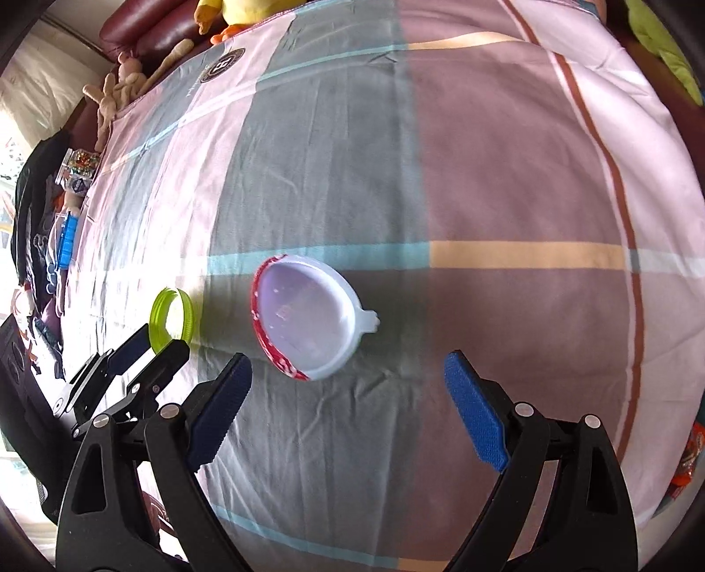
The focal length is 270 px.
- I want to know how far the surface at [395, 320] is from the camera. (Unit: inches) Round it.
- 6 inches
- At what distance from the camera does the surface at [421, 158] appear? (Unit: inches) Round it.
- 6 inches
- Distance from camera to the surface at [265, 372]: does it exceed 11 inches? Return a boolean.
- False
- please estimate depth for the surface at [331, 139]
(Unit: inches) Round it.
- 7 inches
- I need to know which of the surface at [436, 238] and the surface at [493, 367] is farther from the camera.
- The surface at [436, 238]
- What's the camera's distance to the surface at [285, 354]? (Unit: inches) Round it.
- 5 inches
- What's the straight distance from the surface at [436, 238] over to the surface at [421, 158]? (Unit: inches) Round it.
- 2 inches
